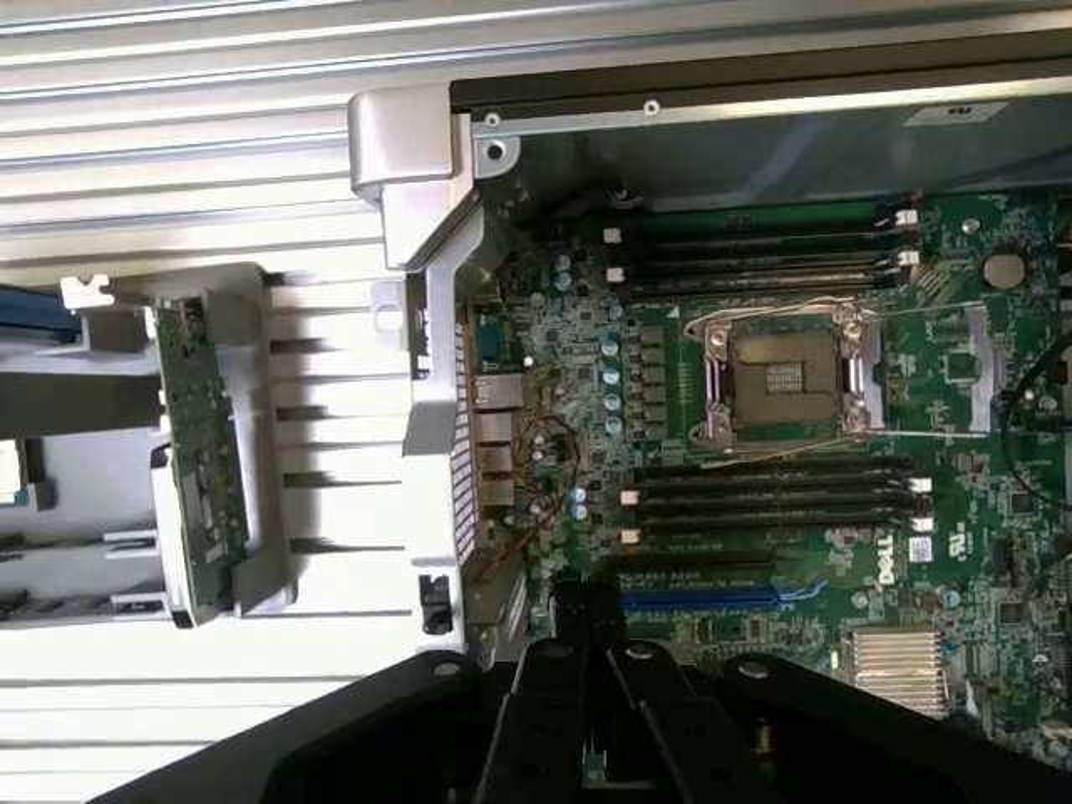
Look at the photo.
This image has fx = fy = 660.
Question: Measured side to side, is the square silver processor at (806, 376) larger than 180 mm?
Answer: No

